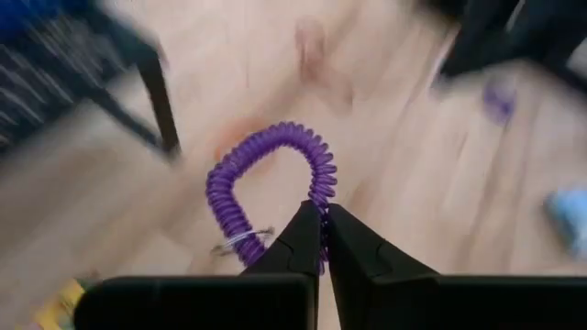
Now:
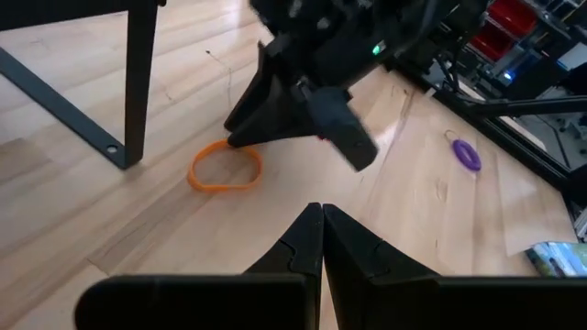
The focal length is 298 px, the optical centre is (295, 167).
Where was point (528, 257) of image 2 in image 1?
[545, 207]
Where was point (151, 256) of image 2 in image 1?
[194, 224]
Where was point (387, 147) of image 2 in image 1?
[404, 105]
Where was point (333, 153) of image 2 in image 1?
[342, 119]
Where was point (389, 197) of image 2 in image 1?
[397, 158]
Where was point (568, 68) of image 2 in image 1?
out of view
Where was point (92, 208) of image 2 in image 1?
[151, 192]
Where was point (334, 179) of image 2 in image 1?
[343, 146]
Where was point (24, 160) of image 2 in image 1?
[103, 161]
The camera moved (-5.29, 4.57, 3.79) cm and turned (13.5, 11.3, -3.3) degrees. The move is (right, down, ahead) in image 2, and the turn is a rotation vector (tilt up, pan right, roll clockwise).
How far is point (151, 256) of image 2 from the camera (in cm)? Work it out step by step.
Match in image 1: (194, 224)
Lens distortion: small
With the camera's turn undone = (194, 224) rotated by (-13.5, -11.3, 3.3) degrees = (105, 303)
Disparity in y = 303 - 256 = 47 px
Pixels from centre = 303 - 167 = 136 px
Depth = (focal length * move down - pixels from centre * move ahead) / disparity = (298 * 4.57 - 136 * 3.79) / 47 = (1361.86 - 515.44) / 47 = 846.42 / 47 = 18.0 cm
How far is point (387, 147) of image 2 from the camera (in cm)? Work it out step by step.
Match in image 1: (404, 105)
Lens distortion: small
With the camera's turn undone = (404, 105) rotated by (-13.5, -11.3, 3.3) degrees = (341, 182)
Disparity in x = 341 - 387 = -46 px
Pixels from centre = 341 - 295 = 46 px
Depth = (focal length * move right - pixels from centre * move ahead) / disparity = (298 * (-5.29) - 46 * 3.79) / (-46) = (-1576.42 - 174.34) / (-46) = -1750.76 / (-46) = 38.1 cm
